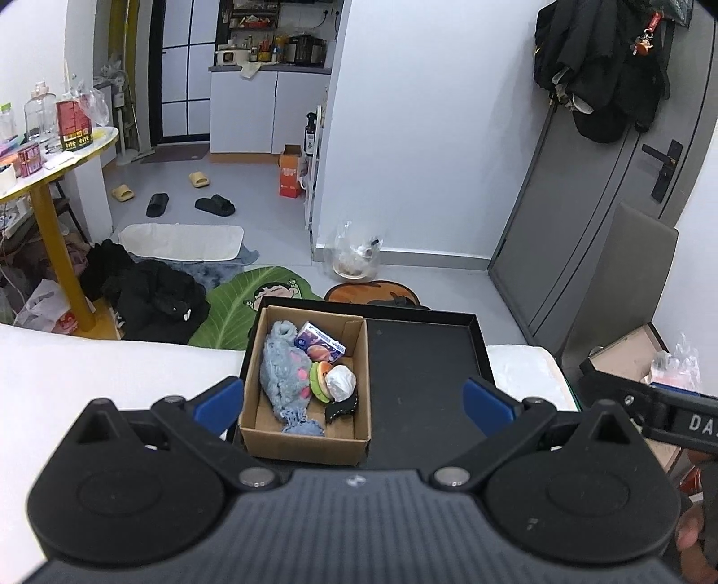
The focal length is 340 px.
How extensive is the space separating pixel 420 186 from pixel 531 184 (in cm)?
53.8

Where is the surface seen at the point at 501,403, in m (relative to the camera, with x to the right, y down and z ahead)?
(0.050, 0.035, 0.102)

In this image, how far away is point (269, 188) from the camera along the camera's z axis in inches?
78.79

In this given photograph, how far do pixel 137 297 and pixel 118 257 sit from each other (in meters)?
0.474

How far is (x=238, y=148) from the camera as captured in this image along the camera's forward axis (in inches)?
86.87

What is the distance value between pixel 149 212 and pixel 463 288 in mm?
1764

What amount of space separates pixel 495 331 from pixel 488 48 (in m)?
1.197

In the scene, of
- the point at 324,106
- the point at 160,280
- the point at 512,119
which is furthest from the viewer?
the point at 324,106

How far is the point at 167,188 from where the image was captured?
186.0cm

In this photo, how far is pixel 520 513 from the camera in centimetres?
4.5

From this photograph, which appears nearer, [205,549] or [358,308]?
[205,549]

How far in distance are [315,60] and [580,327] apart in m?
2.453

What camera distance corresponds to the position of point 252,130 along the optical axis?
6.989ft

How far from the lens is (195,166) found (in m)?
2.159

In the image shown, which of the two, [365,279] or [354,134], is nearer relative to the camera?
[354,134]

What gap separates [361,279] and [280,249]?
0.432 metres

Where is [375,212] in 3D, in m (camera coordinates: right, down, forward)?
(0.093, -0.376, 1.404)

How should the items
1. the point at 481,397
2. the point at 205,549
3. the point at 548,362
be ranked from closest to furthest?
1. the point at 205,549
2. the point at 481,397
3. the point at 548,362

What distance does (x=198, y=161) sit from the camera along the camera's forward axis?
2.226 metres

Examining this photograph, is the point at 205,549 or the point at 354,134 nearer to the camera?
the point at 205,549

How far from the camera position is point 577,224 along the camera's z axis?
1054mm

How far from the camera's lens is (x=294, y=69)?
74.04 inches

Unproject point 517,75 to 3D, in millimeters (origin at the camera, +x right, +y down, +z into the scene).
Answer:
(655, -901, 995)
